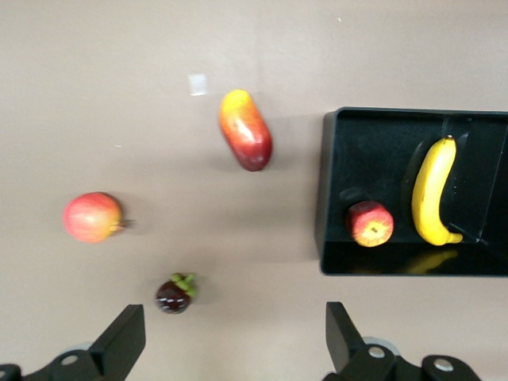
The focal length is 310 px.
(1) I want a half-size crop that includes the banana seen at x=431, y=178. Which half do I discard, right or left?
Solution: left
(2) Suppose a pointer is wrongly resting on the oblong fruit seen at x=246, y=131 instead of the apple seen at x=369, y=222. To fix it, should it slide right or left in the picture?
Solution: right
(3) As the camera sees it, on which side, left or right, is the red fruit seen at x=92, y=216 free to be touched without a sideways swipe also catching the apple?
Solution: left
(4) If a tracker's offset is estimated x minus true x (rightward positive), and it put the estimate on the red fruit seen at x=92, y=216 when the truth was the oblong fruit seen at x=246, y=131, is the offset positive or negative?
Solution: negative
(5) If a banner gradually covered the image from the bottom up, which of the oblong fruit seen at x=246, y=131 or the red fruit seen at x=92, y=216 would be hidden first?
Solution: the red fruit
